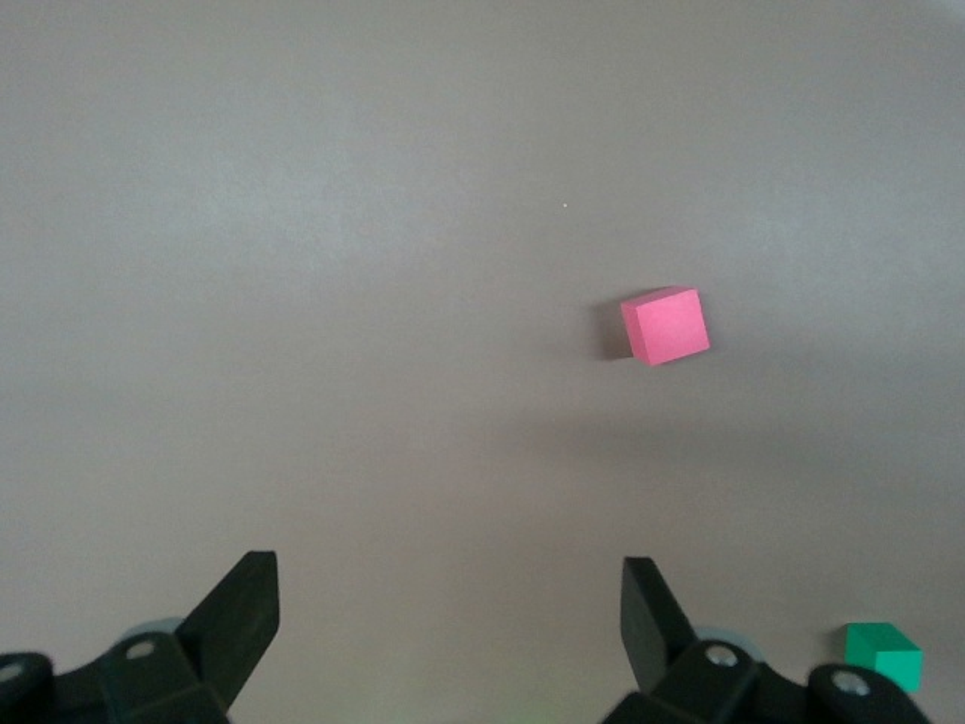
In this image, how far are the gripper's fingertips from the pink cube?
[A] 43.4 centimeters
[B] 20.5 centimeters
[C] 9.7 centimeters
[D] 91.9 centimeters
A
